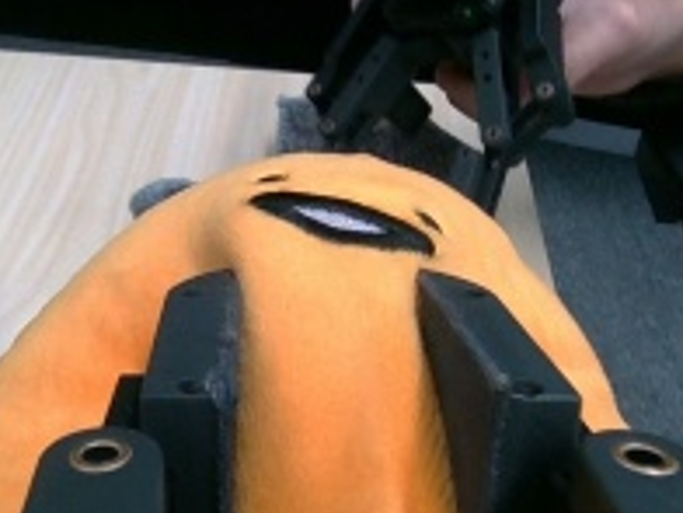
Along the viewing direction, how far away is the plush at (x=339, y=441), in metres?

0.089 m

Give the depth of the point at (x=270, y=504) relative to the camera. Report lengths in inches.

3.3 in

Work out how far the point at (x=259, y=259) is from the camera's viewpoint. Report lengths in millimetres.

108 mm

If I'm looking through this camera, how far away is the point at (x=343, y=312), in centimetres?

10.1 cm

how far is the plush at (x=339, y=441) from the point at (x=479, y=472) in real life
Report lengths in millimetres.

17 mm

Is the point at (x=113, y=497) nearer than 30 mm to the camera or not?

No

